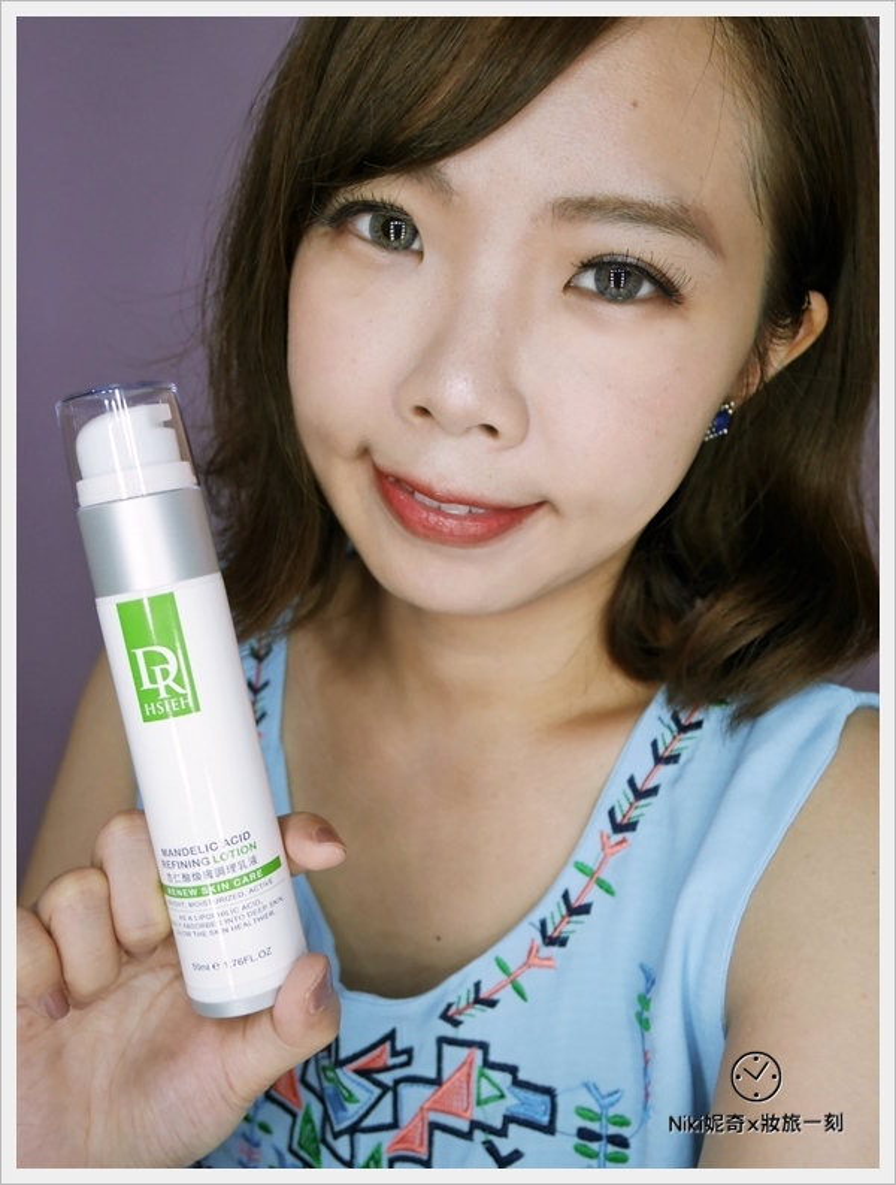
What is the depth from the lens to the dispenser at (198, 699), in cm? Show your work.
Edges: (111, 387), (257, 1011)
True size across the line of sight ≈ 16.7 cm
Size in pixels = √((257 − 111)² + (1011 − 387)²) = 641 px
Focal length ≈ 1100 px
Distance from the camera = focal length × true size / size in pixels = 1100 × 16.7 / 641 = 28.7 cm
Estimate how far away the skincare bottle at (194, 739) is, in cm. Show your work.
Edges: (109, 387), (255, 1010)
True size across the line of sight ≈ 16.7 cm
Size in pixels = √((255 − 109)² + (1010 − 387)²) = 640 px
Distance from the camera = focal length × true size / size in pixels = 1100 × 16.7 / 640 = 28.7 cm
